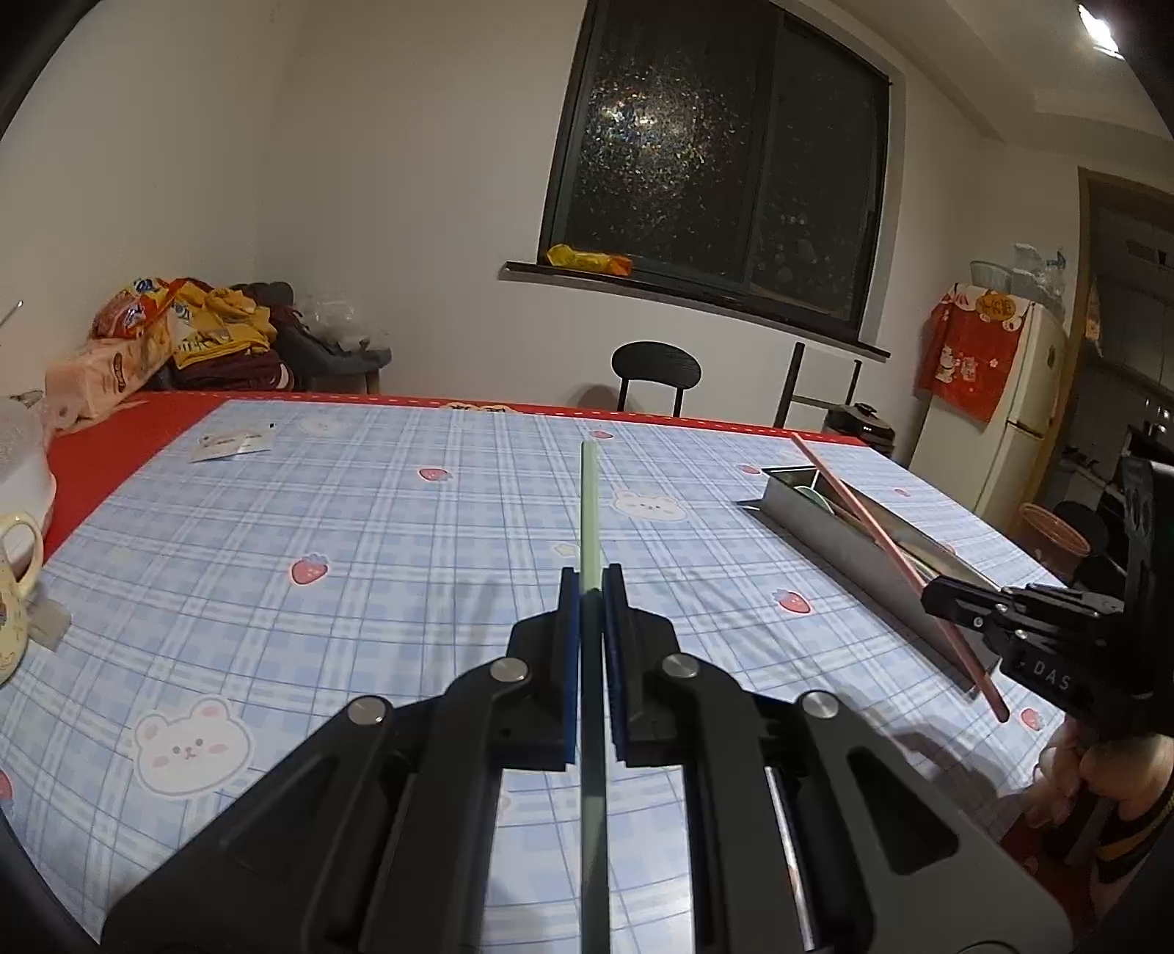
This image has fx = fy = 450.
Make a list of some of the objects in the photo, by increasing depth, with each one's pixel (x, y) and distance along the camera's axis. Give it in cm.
red cloth: [236, 371], 58.0 cm
yellow plastic bag: [563, 255], 118.3 cm
black chair: [666, 364], 119.0 cm
black rice cooker: [861, 421], 127.2 cm

